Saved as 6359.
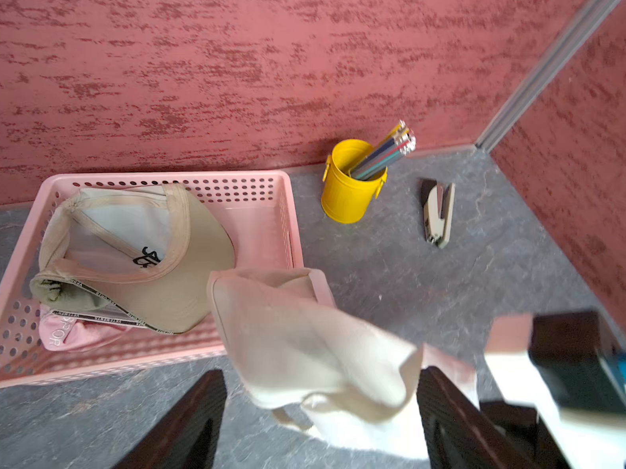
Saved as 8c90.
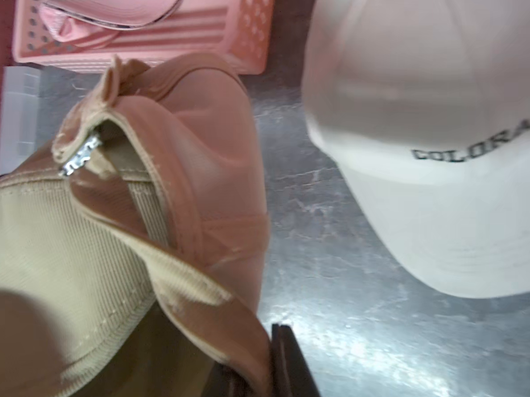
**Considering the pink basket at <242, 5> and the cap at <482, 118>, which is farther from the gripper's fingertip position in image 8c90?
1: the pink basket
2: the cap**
1: the pink basket

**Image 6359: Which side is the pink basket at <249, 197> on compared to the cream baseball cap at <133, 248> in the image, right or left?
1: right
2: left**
1: right

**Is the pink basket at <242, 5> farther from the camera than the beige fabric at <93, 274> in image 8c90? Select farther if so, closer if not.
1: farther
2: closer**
1: farther

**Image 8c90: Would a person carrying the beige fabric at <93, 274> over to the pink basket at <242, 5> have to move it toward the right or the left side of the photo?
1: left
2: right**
2: right

